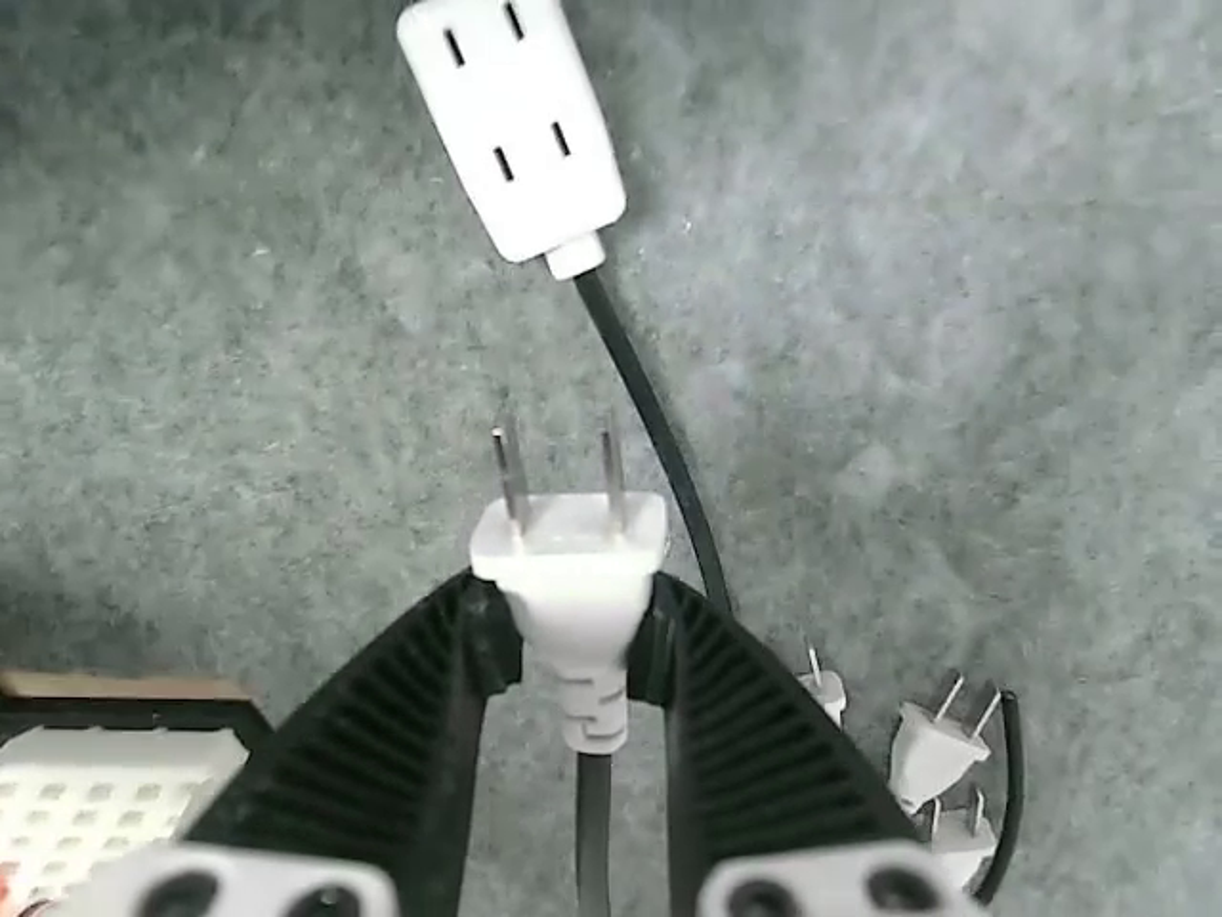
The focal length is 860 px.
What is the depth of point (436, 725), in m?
0.097
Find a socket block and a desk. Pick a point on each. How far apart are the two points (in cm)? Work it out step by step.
Socket block: pixel (512, 125), depth ≈ 17.0 cm
Desk: pixel (993, 344), depth ≈ 21.5 cm
Difference across the image ≈ 12.0 cm
Depth difference = 21.5 − 17.0 = 4.5 cm
Distance = √(difference across the image² + depth difference²) = √(12.0² + 4.5²) = 12.8 cm
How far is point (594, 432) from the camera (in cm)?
21.4
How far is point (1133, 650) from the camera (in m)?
0.250
